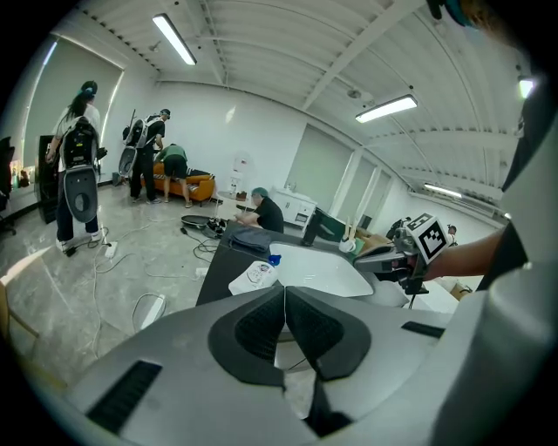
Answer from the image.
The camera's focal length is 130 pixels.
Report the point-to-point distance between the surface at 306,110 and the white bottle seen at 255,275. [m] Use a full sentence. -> The direct distance between the surface at 306,110 and the white bottle seen at 255,275 works out to 3.49 m.
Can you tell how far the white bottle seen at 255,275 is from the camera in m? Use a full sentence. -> The white bottle seen at 255,275 is at a depth of 0.28 m.
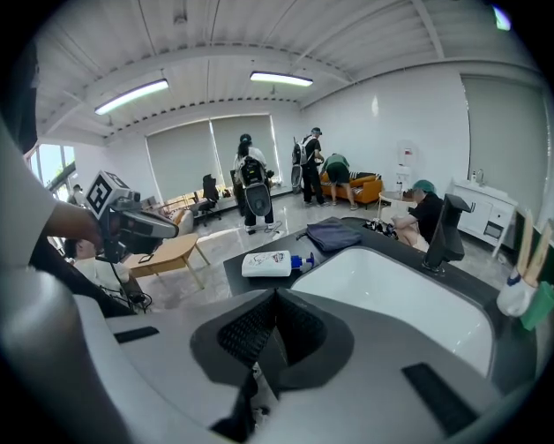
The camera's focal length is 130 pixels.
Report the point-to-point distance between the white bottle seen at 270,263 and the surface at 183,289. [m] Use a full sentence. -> The direct distance between the white bottle seen at 270,263 and the surface at 183,289 works out to 1.47 m.
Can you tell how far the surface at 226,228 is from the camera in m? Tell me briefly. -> The surface at 226,228 is at a depth of 2.48 m.
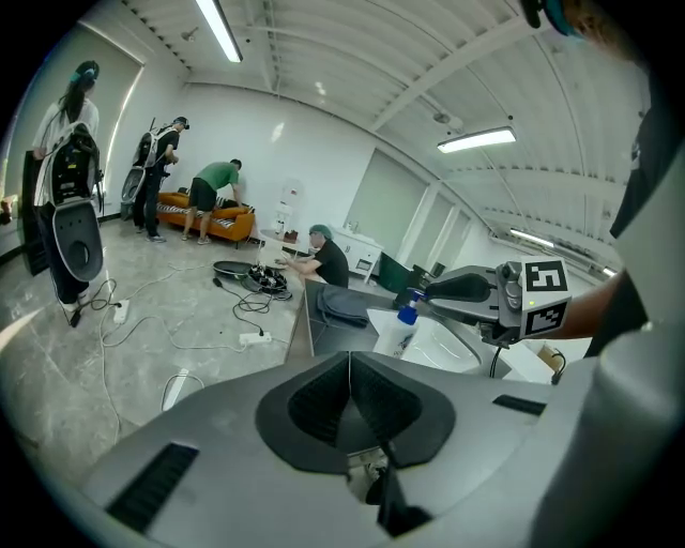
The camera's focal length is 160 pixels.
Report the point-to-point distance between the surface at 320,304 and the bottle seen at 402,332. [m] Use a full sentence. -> The direct distance between the surface at 320,304 and the bottle seen at 402,332 works out to 0.24 m.
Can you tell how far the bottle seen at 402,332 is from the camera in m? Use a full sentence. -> The bottle seen at 402,332 is at a depth of 0.22 m.
